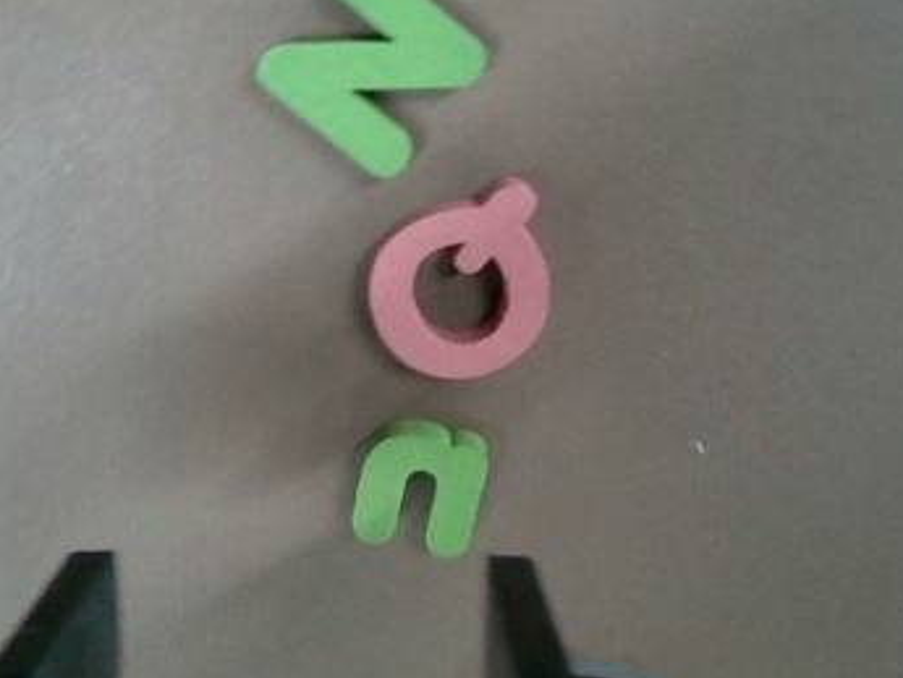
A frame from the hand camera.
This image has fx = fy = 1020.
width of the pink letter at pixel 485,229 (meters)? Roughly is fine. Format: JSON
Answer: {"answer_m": 0.03}
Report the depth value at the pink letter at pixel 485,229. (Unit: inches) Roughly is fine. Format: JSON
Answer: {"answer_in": 7}
